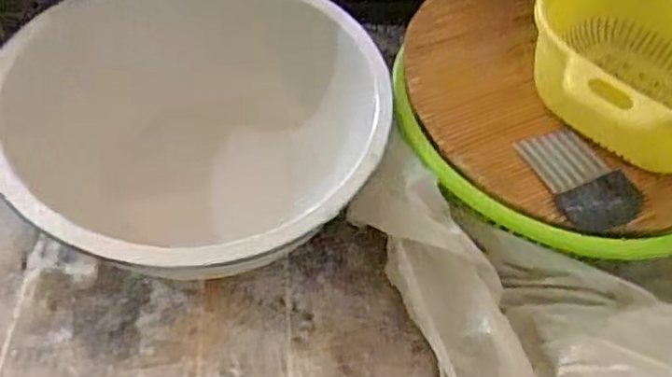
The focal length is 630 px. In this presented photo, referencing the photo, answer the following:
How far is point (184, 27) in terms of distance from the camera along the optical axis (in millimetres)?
715

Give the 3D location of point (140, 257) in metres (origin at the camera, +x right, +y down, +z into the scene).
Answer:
(-0.149, 0.052, 0.481)

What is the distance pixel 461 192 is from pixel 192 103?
1.186ft

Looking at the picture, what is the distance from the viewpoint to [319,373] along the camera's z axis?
0.564 meters

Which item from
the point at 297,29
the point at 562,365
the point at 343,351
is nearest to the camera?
the point at 562,365

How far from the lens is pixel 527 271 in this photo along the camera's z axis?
1.970 feet

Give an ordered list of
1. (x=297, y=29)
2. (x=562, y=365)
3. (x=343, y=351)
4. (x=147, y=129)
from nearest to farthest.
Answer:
(x=562, y=365) → (x=343, y=351) → (x=297, y=29) → (x=147, y=129)

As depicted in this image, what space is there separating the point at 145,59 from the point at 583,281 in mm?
526

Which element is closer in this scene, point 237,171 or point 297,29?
point 297,29

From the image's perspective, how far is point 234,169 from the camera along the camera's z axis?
81.0 cm

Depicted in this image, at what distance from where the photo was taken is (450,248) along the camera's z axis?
56.3 centimetres

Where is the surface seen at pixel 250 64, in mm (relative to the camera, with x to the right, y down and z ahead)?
(-101, -146, 741)

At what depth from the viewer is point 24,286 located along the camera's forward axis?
60.7 centimetres

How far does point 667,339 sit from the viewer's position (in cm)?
51.6

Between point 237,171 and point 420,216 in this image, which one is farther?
point 237,171

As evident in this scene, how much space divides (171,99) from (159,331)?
30.1cm

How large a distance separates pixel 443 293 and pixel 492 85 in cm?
22.6

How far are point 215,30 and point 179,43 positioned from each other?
4.4 cm

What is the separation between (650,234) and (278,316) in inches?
13.56

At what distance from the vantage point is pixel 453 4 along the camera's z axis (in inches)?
27.87

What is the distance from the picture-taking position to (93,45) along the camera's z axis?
0.700 metres

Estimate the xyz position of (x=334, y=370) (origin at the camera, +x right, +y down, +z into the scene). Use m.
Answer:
(-0.001, 0.164, 0.567)

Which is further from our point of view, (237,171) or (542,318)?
(237,171)
